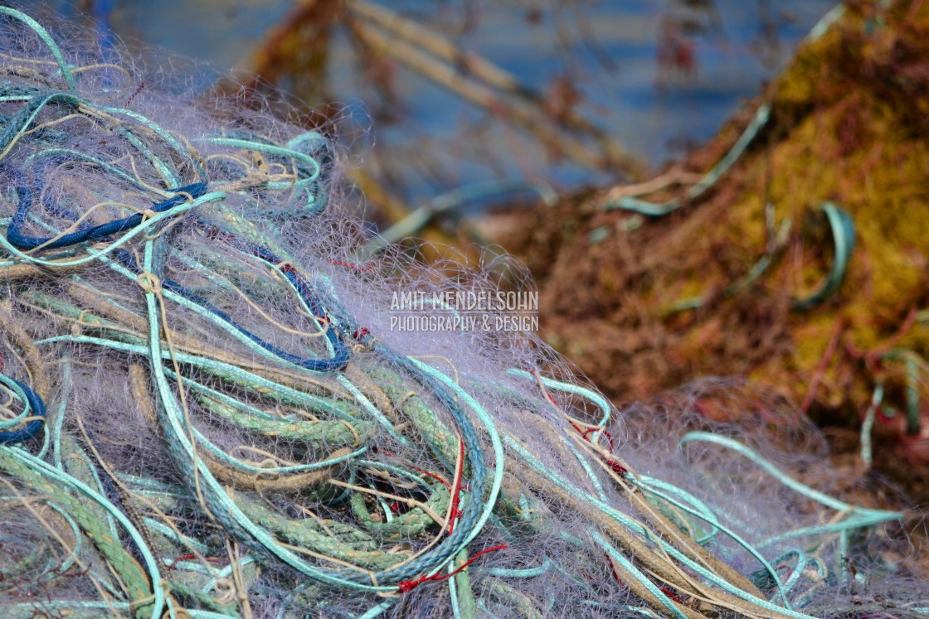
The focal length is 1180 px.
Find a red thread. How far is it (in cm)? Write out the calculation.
Position in the image: (443, 577)
Edges: (400, 590), (505, 546)
Size in pixels = √((505 - 400)² + (590 - 546)²) = 114 px
Real size ≈ 7.5 cm
Distance from the camera = focal length × real size / size in pixels = 1180 × 7.5 / 114 = 77.6 cm
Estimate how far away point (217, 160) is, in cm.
96.2
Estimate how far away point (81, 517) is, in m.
0.75
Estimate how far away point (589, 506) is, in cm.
82.6
